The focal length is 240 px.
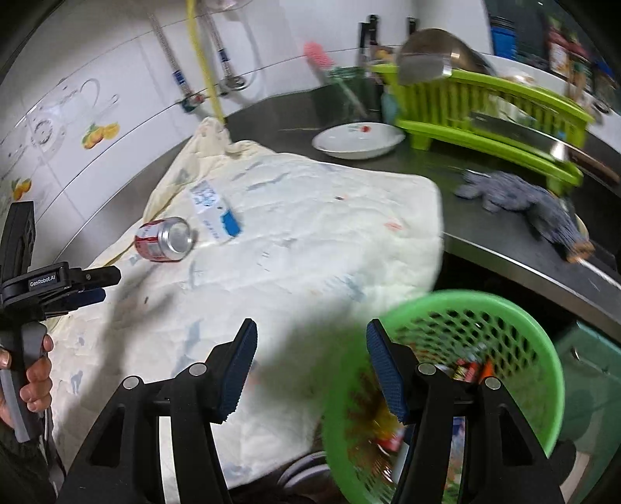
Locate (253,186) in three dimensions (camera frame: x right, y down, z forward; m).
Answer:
(-0.105, -0.144, 0.421)

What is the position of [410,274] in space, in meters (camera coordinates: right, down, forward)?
(0.124, 0.013, 0.277)

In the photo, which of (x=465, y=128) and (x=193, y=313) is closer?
(x=193, y=313)

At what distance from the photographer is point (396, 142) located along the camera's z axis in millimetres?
384

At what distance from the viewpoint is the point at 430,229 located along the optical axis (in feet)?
0.841

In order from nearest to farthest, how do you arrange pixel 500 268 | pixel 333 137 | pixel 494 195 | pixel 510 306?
pixel 510 306 < pixel 500 268 < pixel 494 195 < pixel 333 137

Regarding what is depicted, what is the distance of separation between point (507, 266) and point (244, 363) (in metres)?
0.295

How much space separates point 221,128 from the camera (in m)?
0.470

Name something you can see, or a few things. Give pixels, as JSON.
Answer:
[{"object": "green basket", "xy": [516, 322]}]

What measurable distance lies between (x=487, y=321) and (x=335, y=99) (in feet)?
2.139

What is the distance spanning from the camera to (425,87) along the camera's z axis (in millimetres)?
290

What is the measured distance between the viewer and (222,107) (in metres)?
0.538

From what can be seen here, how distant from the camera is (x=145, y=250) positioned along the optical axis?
318 mm

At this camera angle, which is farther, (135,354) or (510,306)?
(135,354)

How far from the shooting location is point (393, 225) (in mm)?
274

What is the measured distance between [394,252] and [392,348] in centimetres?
20.2

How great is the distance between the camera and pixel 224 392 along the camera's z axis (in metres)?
0.069

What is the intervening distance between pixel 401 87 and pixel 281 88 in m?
0.424
